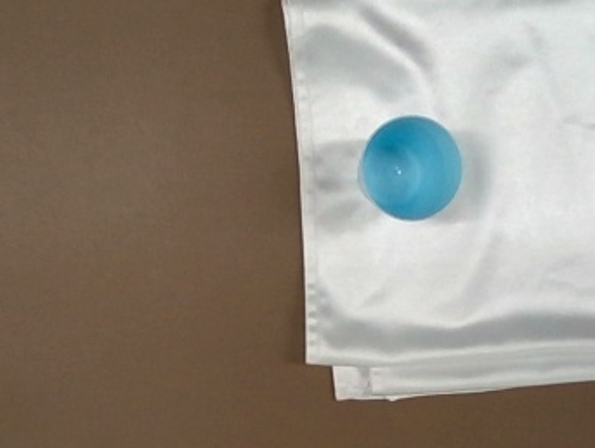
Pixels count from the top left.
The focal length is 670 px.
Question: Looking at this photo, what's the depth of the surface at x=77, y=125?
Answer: 58.1 cm

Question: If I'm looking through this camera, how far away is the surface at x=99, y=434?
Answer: 58.9 cm

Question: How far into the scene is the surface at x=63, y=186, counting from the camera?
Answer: 58.3 cm

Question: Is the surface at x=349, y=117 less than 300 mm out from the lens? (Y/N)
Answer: N

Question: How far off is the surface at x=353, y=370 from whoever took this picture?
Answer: 57.3 cm

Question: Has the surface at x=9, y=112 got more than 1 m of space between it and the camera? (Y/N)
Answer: N

